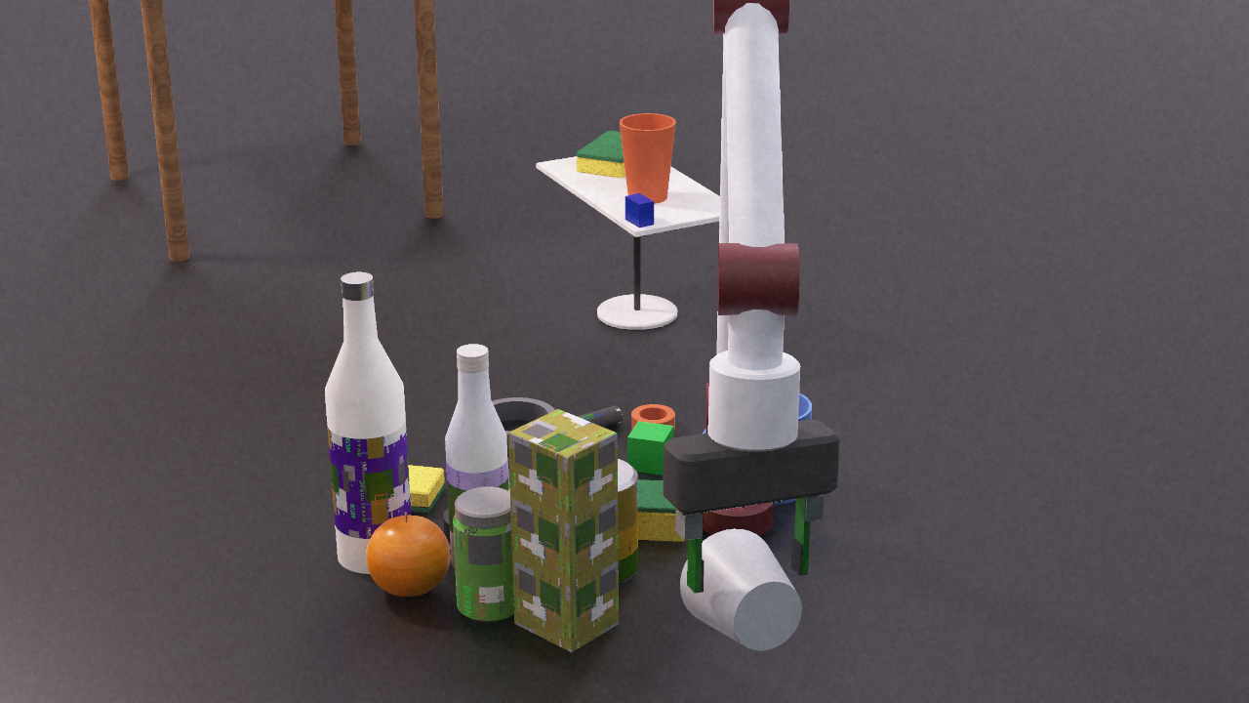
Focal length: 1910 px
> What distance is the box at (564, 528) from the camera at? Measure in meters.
1.72
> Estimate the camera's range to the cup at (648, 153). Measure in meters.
2.32
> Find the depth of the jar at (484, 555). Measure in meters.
1.78
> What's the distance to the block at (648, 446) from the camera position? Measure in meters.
2.07
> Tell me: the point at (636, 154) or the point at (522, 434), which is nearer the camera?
point at (522, 434)
